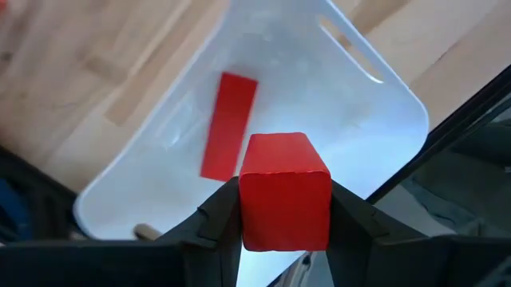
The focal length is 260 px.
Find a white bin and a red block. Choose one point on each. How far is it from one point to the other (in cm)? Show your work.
White bin: pixel (359, 115), depth ≈ 23.2 cm
Red block: pixel (284, 174), depth ≈ 8.2 cm
Gap in the image plane ≈ 9.1 cm
Depth gap = 23.2 - 8.2 = 15.0 cm
Distance = sqrt(gap in the image plane^2 + depth gap^2) = sqrt(9.1^2 + 15.0^2) = 17.5 cm
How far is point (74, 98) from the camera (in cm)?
21.7
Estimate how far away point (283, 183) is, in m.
0.08
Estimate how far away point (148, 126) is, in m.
0.23
